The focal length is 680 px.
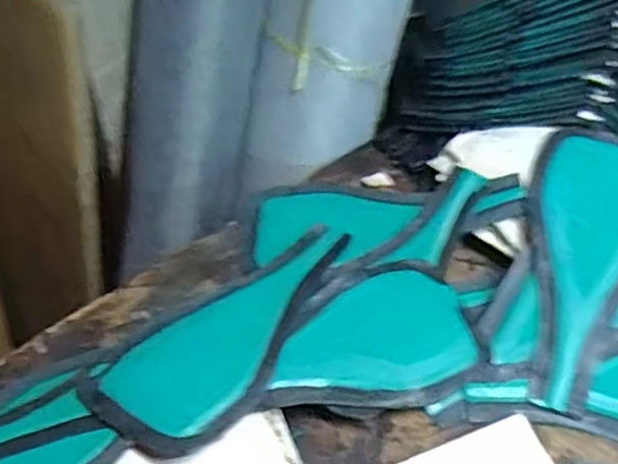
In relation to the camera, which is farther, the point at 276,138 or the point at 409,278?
the point at 276,138

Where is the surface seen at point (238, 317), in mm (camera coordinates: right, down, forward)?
(-47, 57, 450)

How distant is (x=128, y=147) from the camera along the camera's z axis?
25.46 inches

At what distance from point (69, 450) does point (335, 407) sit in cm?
15.1

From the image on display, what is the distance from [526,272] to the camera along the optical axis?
0.47 meters

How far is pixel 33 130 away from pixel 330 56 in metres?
0.36

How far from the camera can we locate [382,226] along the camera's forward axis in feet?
1.71

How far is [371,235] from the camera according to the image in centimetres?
51.7

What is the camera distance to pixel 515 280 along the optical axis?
0.47 m

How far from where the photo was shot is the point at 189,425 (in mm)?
379

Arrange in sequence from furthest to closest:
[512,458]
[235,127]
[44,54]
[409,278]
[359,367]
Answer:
[44,54]
[235,127]
[409,278]
[359,367]
[512,458]

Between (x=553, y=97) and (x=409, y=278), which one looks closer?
(x=409, y=278)

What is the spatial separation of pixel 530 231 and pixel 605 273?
5.9 centimetres

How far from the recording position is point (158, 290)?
19.17 inches

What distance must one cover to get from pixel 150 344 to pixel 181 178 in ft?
0.71

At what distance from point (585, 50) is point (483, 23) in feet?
0.26

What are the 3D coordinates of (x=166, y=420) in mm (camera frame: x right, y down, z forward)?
(-80, 106, 384)

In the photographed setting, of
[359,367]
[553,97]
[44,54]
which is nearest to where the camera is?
[359,367]

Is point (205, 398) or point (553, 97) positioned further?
point (553, 97)

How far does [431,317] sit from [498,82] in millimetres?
206

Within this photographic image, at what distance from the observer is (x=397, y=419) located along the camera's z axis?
0.42 m

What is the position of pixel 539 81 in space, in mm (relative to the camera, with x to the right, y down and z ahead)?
(179, -117, 518)

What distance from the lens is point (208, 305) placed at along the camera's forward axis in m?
0.47
